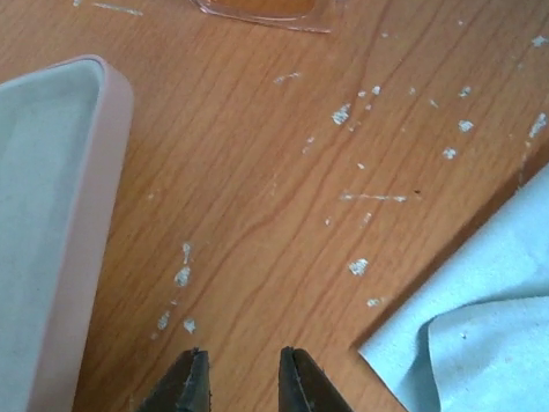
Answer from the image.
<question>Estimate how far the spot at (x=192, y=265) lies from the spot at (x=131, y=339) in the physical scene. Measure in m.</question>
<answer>Approximately 0.032 m.</answer>
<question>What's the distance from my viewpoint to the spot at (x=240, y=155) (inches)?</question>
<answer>Approximately 6.5 in.</answer>
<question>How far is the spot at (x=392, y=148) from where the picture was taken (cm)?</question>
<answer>Approximately 16.5 cm.</answer>
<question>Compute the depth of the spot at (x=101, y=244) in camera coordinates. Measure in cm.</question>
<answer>Approximately 12.5 cm.</answer>
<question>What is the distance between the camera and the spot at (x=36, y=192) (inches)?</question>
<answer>Approximately 5.7 in.</answer>
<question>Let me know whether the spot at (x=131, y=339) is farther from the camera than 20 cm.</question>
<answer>Nope.</answer>
